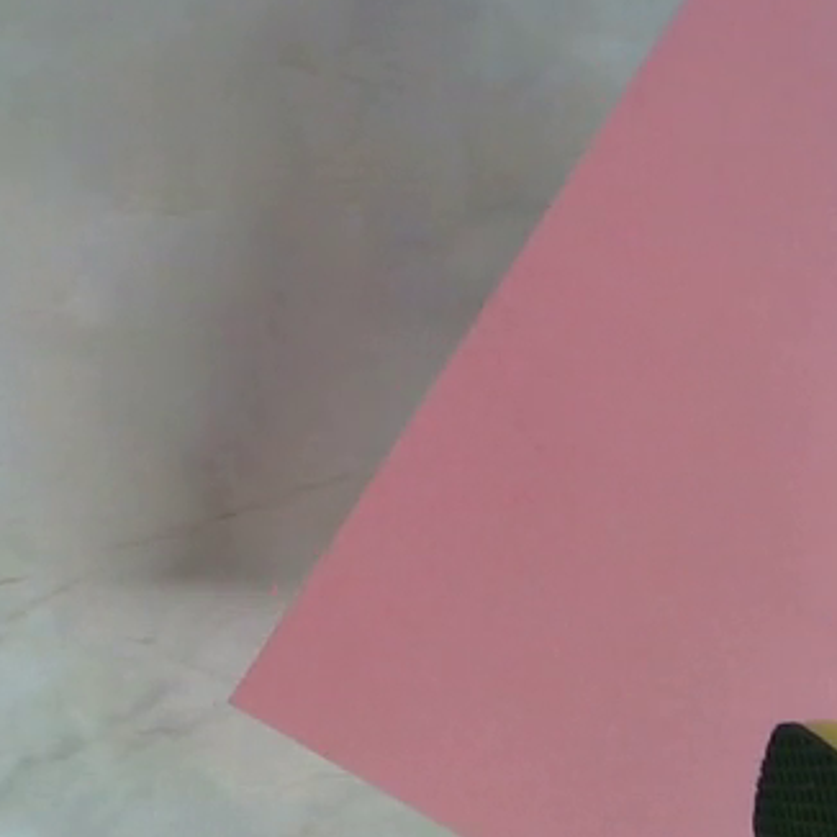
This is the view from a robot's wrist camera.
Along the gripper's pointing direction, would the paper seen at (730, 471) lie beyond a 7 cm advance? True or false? True.
